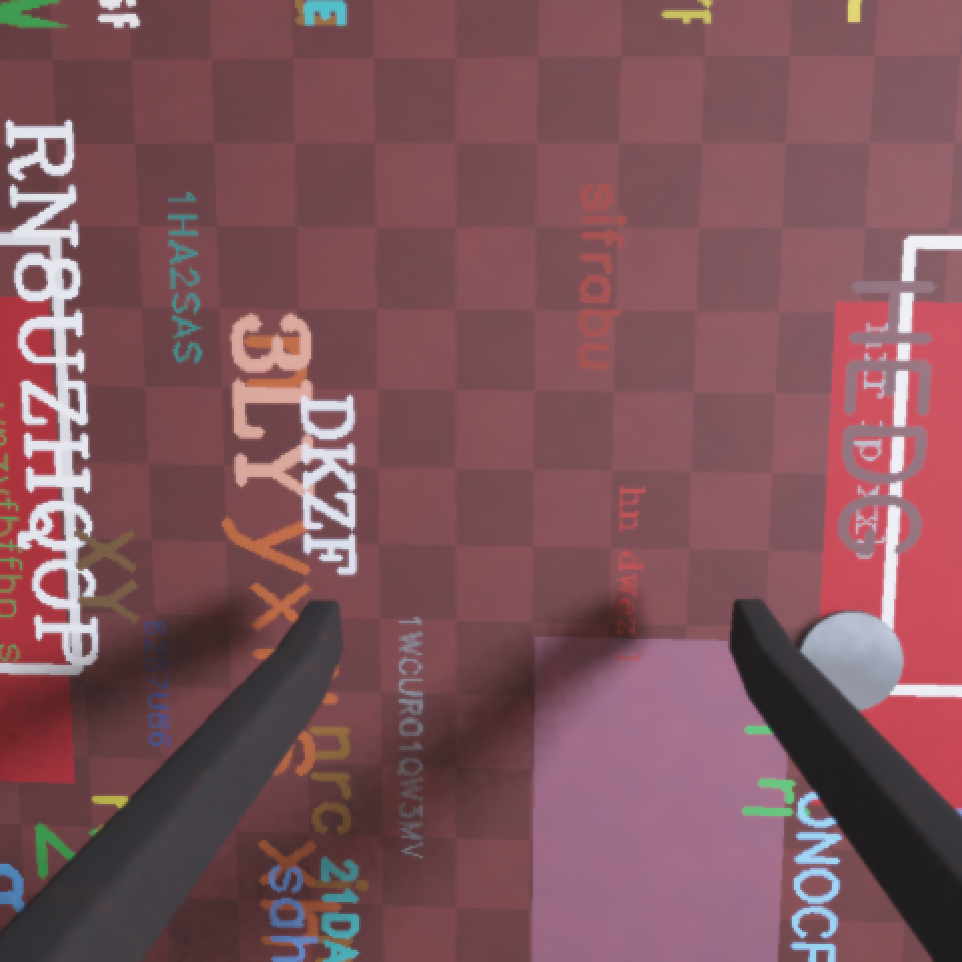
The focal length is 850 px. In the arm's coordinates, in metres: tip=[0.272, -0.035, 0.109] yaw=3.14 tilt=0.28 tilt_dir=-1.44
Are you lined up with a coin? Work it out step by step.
Coin: at (854, 656)
Where the gripper would land: (540, 594)
Offset right in the picture ≈ 0.067 m
Offset up in the picture ≈ -0.013 m
Picture right, in the arm's axes = (cos(yaw), sin(yaw)) = (cos(3.14), sin(3.14)) = (-1.000, 0.002)
Picture up, in the arm's axes = (-sin(yaw), cos(yaw)) = (-0.002, -1.000)
Move = offset right * picture right + offset up * picture up = 0.067 * (-1.000, 0.002) + (-0.013) * (-0.002, -1.000) = (-0.067, 0.013) m
Goal = tip + move = (0.272, -0.035) + (-0.067, 0.013) = (0.205, -0.022) m
Length of the move = sqrt((-0.067)^2 + 0.013^2) = 0.068 m
Lined up (within 0.02 m)? 0.068 >= 0.02, so no
